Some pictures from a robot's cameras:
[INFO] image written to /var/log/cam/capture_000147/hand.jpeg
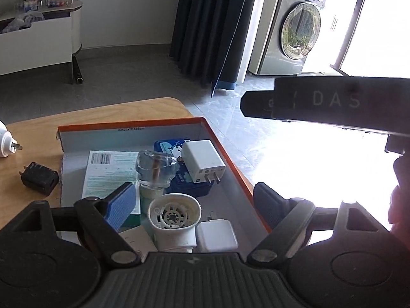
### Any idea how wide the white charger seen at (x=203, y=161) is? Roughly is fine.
For the white charger seen at (x=203, y=161), the width is 0.04 m.

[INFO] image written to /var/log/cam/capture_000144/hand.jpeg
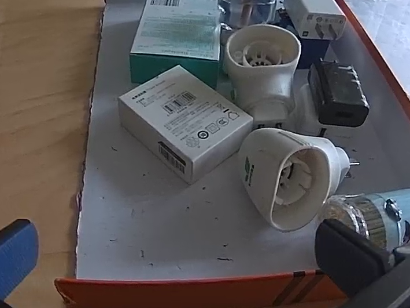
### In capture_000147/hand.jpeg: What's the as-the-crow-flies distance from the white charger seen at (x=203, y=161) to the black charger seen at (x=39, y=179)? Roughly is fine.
The estimated distance from the black charger seen at (x=39, y=179) to the white charger seen at (x=203, y=161) is 0.21 m.

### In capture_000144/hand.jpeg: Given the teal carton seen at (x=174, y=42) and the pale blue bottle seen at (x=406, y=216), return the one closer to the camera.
Of the teal carton seen at (x=174, y=42) and the pale blue bottle seen at (x=406, y=216), the lower depth value goes to the pale blue bottle.

